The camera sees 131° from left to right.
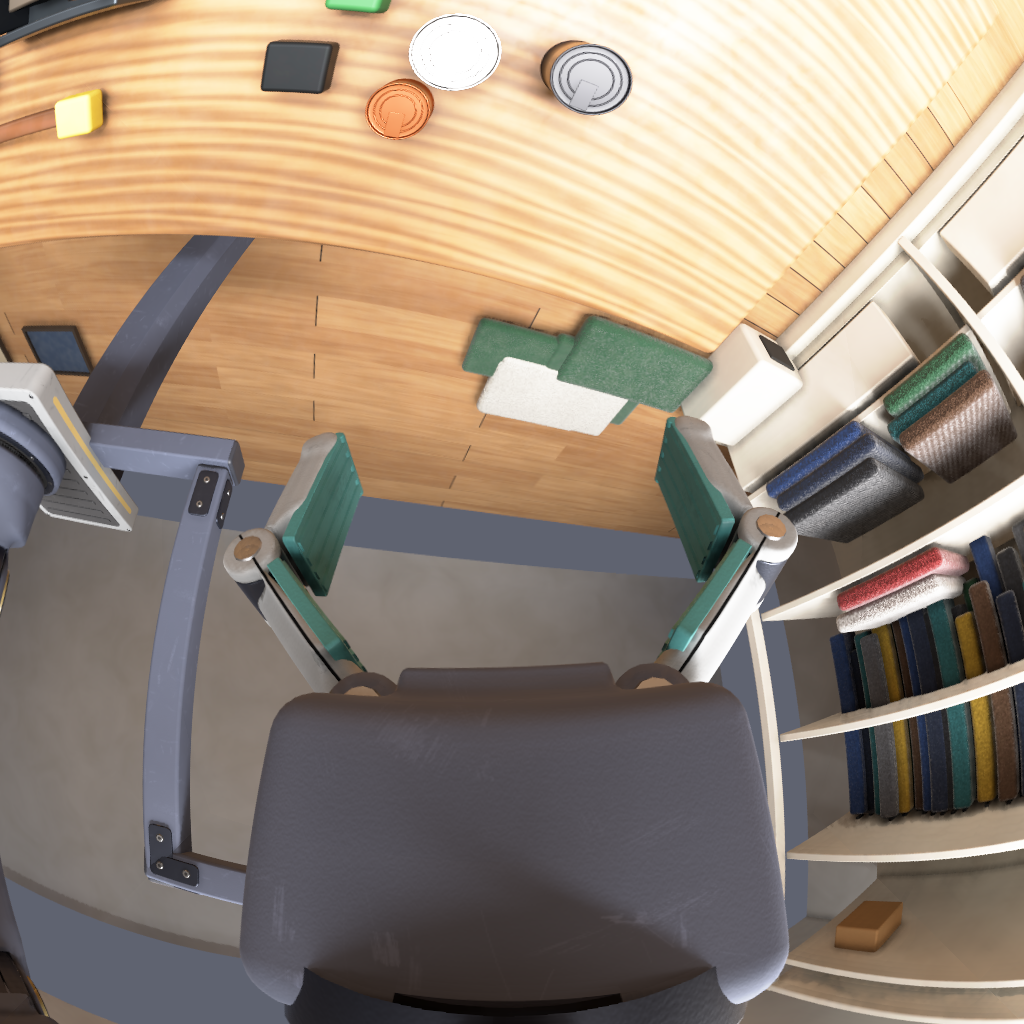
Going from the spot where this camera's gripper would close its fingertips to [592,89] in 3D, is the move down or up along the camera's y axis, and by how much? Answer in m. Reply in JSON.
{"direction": "up", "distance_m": 0.292}

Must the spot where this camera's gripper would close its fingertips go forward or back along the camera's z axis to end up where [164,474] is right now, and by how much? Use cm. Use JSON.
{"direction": "forward", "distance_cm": 20.6}

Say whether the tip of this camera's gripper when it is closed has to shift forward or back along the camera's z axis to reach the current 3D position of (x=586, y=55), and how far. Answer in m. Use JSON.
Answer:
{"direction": "forward", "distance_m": 0.060}

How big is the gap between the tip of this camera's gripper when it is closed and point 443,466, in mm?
1986

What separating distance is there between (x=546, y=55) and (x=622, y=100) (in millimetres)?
90

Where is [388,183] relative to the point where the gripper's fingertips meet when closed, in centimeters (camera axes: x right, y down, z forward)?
(-12.0, -30.6, 21.0)

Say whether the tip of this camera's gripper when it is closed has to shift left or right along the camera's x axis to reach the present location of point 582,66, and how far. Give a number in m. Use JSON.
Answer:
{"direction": "right", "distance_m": 0.053}

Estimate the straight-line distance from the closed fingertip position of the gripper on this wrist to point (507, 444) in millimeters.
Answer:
1840

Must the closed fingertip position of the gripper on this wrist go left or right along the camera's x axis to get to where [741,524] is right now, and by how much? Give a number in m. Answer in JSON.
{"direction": "right", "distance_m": 0.054}

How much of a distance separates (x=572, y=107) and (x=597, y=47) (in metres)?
0.06

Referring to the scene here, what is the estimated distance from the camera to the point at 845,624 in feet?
3.52

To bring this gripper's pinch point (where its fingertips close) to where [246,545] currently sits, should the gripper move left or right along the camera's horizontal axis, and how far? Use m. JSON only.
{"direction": "left", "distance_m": 0.061}

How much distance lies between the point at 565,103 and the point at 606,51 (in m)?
0.06

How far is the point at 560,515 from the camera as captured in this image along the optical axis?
101.73 inches

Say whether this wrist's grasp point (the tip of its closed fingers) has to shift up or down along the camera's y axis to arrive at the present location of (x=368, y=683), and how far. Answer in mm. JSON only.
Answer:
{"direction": "down", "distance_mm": 48}

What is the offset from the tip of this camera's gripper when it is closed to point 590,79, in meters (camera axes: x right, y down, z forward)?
(0.059, -0.298, 0.078)

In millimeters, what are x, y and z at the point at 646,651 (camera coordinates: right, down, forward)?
(1063, 1103, 3303)

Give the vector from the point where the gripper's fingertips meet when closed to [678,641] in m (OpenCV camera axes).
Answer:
(0.033, 0.043, -0.058)

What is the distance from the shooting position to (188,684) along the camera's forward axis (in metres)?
0.26

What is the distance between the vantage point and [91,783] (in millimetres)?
1472
